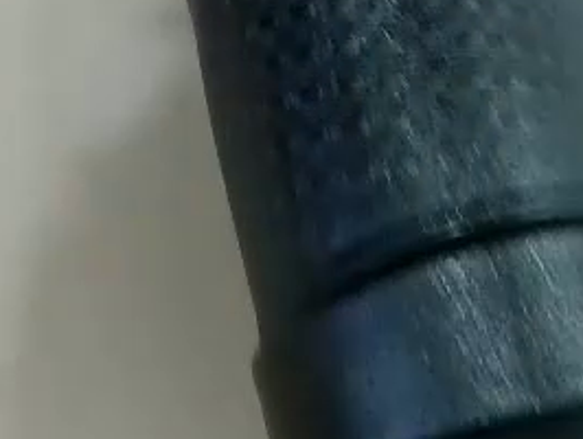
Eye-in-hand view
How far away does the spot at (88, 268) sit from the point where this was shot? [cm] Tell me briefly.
Looking through the camera, the spot at (88, 268) is about 17.1 cm away.
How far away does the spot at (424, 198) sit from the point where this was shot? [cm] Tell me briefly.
Looking through the camera, the spot at (424, 198) is about 10.0 cm away.
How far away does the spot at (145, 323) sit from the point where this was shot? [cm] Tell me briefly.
Looking through the camera, the spot at (145, 323) is about 17.7 cm away.
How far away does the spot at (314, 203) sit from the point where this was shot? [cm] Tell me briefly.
Looking through the camera, the spot at (314, 203) is about 10.6 cm away.
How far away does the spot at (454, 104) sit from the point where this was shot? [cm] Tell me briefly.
Looking through the camera, the spot at (454, 104) is about 10.2 cm away.
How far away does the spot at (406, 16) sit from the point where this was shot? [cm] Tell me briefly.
Looking through the camera, the spot at (406, 16) is about 10.5 cm away.
